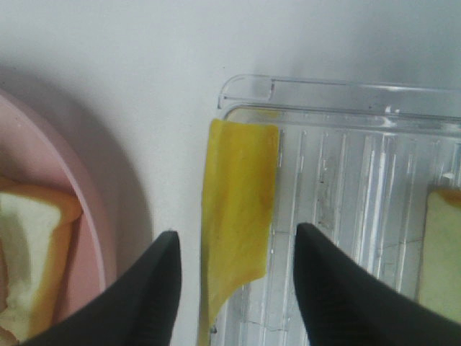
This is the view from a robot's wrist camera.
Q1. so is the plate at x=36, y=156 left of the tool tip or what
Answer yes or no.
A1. yes

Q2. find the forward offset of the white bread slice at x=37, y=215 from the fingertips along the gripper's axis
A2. Roughly 5.7 centimetres.

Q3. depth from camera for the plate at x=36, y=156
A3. I'd say 19.1 centimetres.

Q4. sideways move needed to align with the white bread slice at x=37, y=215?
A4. About 9.3 centimetres left, I think.

